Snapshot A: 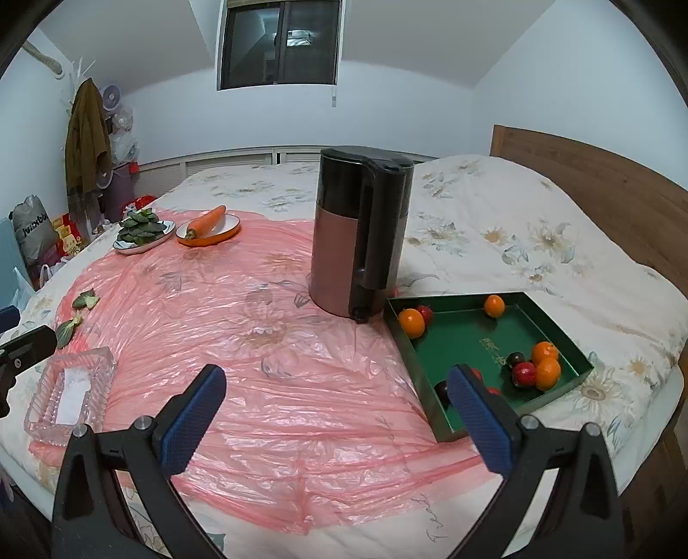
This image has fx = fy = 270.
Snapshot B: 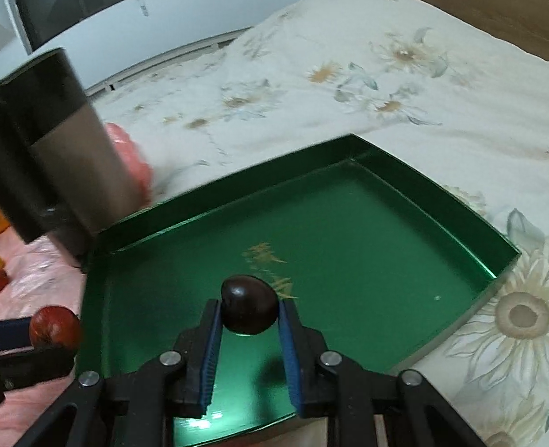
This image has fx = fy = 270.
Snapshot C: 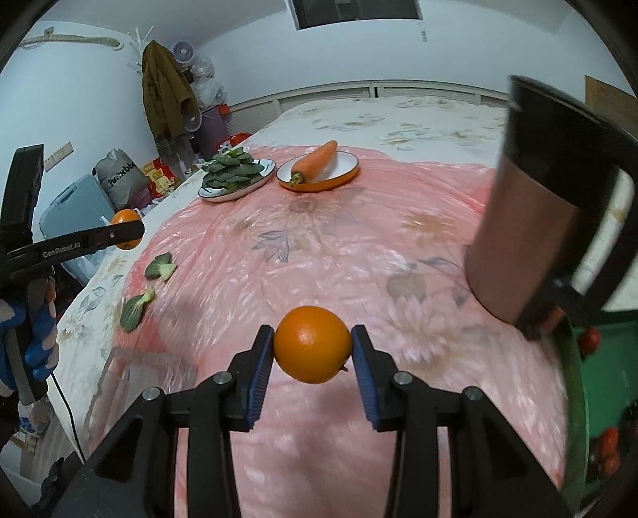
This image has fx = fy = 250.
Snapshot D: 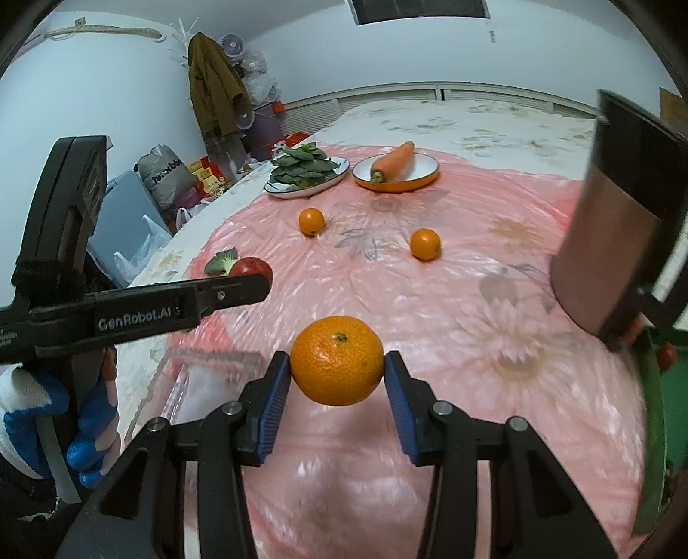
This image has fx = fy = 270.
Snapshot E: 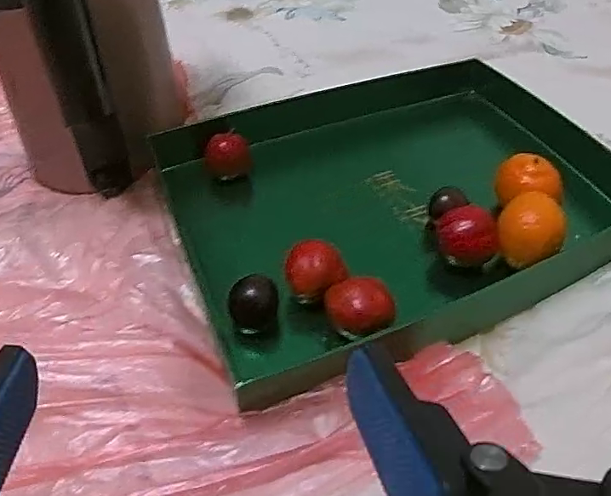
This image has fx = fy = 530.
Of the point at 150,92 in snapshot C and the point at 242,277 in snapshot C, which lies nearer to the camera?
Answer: The point at 242,277 in snapshot C, by the look of it.
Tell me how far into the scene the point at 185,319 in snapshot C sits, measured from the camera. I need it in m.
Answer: The point at 185,319 in snapshot C sits about 0.276 m away.
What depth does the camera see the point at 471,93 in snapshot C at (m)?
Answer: Maybe 1.158 m.
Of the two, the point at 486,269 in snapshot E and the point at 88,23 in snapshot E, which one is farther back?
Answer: The point at 486,269 in snapshot E, by depth.
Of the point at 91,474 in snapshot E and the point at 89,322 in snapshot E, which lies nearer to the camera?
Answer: The point at 91,474 in snapshot E.
